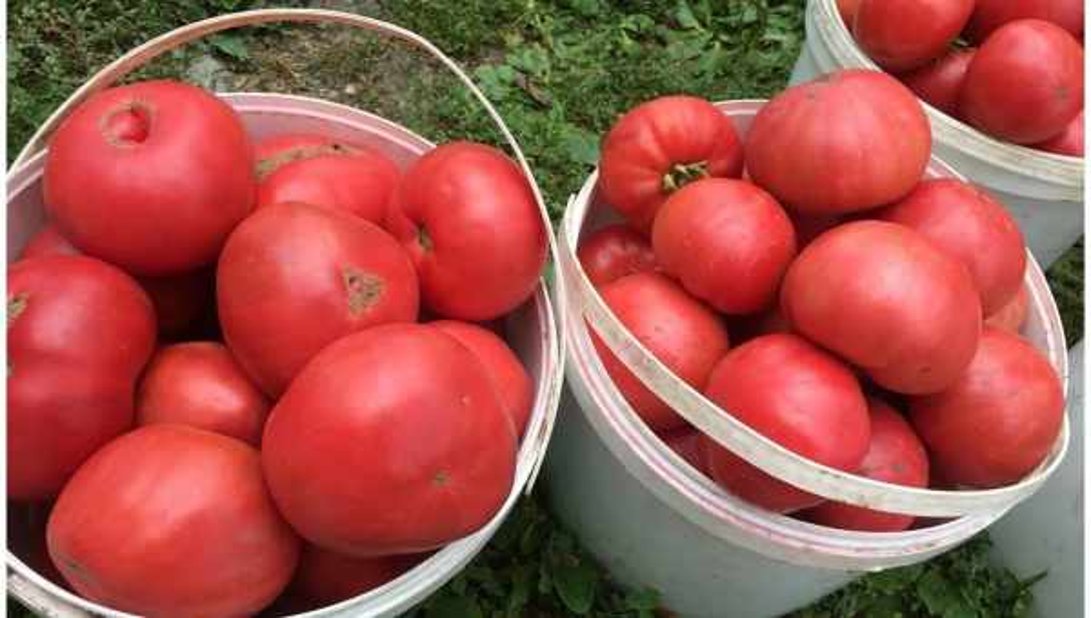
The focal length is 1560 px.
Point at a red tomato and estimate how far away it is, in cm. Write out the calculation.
Position in the image: (390, 444)
Edge pixels: (266, 477), (506, 413)
Size in pixels = √((506 - 266)² + (477 - 413)²) = 248 px
Actual size ≈ 11.1 cm
Depth = focal length × actual size / size in pixels = 1560 × 11.1 / 248 = 69.8 cm
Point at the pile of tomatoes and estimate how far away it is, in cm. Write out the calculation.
Position in the image: (822, 293)
Edge pixels: (611, 129), (1037, 464)
Size in pixels = √((1037 - 611)² + (464 - 129)²) = 542 px
Actual size ≈ 29.1 cm
Depth = focal length × actual size / size in pixels = 1560 × 29.1 / 542 = 83.8 cm
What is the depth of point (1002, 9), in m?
1.033
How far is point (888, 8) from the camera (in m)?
1.017
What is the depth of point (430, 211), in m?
0.811
